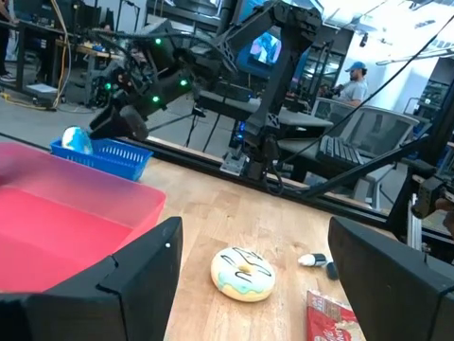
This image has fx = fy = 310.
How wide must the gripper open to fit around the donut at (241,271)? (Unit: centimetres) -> roughly 7.8 cm
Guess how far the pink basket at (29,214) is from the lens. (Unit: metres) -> I'd say 0.403 m.
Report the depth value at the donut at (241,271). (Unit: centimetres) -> It's 37.3 cm away.
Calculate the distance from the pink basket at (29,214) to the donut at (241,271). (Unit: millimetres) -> About 288 mm apart.
